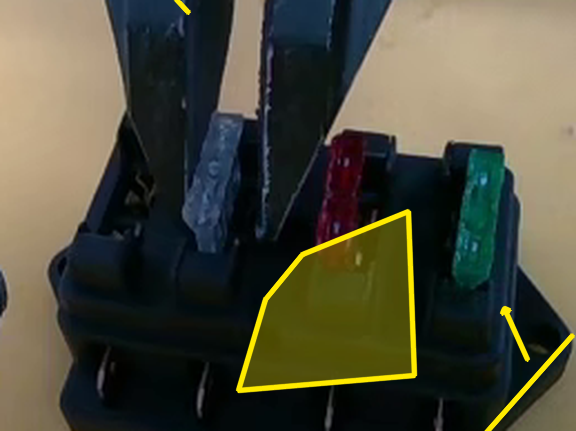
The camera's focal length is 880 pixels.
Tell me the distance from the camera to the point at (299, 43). 10.2cm
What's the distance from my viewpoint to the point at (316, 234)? 11.4cm
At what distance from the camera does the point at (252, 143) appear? 12.0cm
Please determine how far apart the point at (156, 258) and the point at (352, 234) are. 2.6cm
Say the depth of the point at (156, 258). 11.7cm
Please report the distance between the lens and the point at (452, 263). 11.2cm
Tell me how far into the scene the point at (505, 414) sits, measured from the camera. 12.9cm
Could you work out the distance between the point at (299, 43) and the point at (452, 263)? 3.4cm
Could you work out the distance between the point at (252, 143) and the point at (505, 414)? 5.4cm
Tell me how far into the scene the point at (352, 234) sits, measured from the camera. 11.4cm
